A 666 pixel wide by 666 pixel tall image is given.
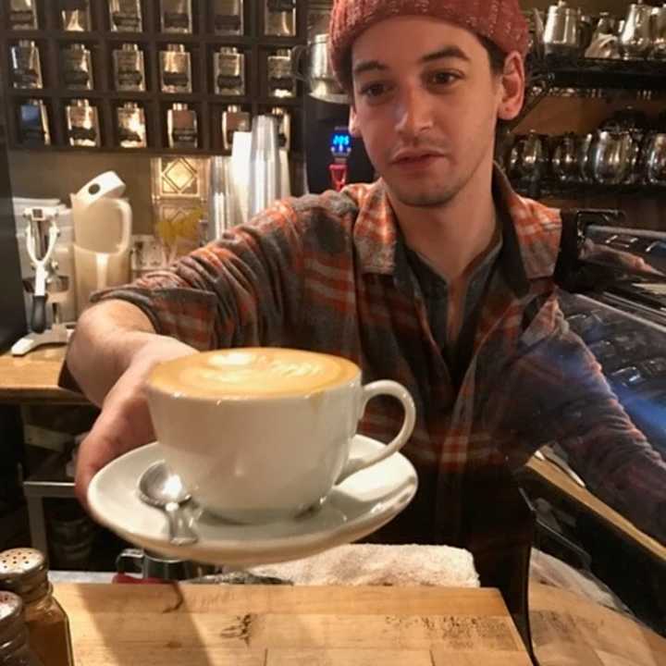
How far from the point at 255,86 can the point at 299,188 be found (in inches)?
14.1

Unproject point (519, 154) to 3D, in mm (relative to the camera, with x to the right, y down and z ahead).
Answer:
(590, -564, 2379)

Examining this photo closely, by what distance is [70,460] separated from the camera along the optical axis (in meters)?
2.10

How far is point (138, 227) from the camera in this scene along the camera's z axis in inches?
103

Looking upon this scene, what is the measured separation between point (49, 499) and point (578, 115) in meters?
2.15

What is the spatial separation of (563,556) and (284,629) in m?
0.28

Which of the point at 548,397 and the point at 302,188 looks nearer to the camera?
the point at 548,397

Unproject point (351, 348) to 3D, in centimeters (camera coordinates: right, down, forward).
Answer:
(3, 2, 121)

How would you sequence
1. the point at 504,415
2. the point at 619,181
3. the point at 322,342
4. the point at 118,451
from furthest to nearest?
the point at 619,181 > the point at 322,342 > the point at 504,415 > the point at 118,451

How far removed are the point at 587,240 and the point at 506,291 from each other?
0.15 metres

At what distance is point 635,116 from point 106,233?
1801 millimetres

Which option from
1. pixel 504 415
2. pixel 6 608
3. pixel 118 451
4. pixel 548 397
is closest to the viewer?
pixel 6 608

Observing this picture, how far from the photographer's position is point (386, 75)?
108 cm

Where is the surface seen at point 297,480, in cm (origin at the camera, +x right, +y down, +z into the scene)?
(-2, 10, 49)

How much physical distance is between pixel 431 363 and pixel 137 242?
5.35 feet

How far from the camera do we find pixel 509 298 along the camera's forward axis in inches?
47.4

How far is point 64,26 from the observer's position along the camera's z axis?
2391mm

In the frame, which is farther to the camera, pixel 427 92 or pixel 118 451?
pixel 427 92

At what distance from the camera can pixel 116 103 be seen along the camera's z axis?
8.09 feet

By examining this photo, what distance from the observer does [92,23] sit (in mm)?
2387

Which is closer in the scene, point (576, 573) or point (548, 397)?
point (576, 573)

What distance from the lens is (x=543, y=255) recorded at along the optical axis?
1219mm

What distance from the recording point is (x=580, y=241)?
1.23m
